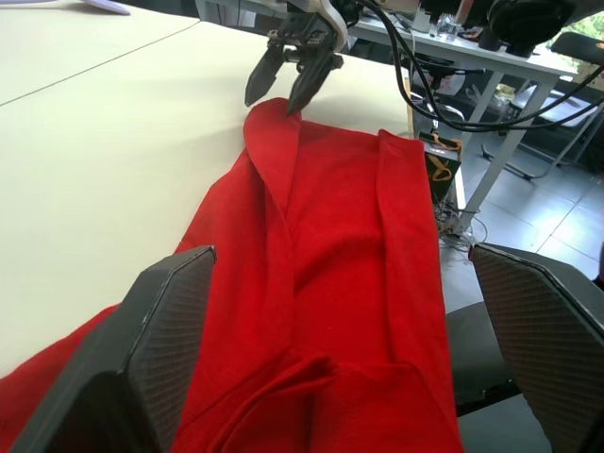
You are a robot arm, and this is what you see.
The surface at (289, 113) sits 13.7 inches from the camera.
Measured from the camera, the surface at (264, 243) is 8.9 inches away.
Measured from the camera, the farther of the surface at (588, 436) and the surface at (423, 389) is the surface at (423, 389).
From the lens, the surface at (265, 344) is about 6.6 inches away.
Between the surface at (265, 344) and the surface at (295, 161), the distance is 7.2 inches.
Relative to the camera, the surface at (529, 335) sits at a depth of 2.9 inches.
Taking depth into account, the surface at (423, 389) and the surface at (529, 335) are 4.0 inches apart.
